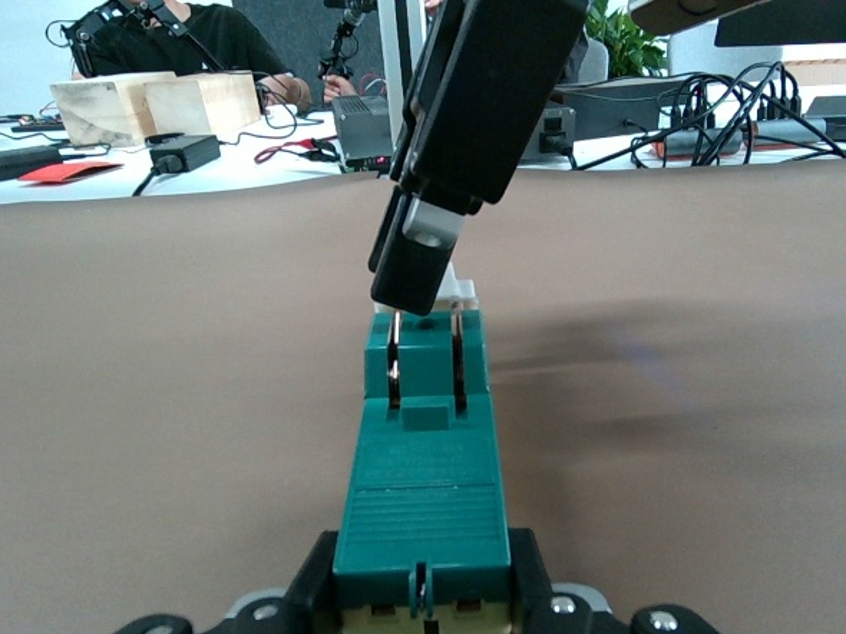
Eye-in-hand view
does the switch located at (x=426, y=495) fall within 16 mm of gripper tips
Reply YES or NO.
NO
